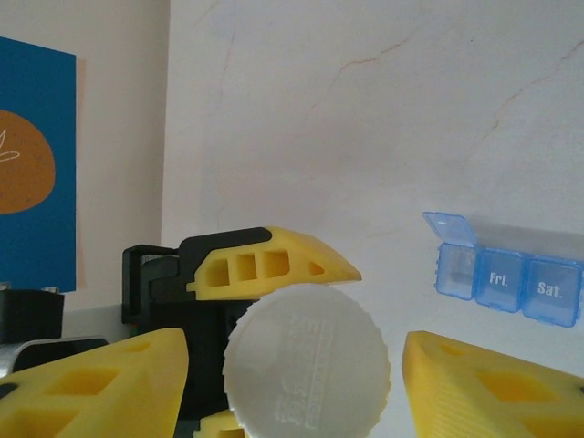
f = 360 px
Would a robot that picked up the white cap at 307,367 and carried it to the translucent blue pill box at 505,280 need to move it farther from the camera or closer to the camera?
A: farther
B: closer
A
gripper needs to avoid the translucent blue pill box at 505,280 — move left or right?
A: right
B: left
B
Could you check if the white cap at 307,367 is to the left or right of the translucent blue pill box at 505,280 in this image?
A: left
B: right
A
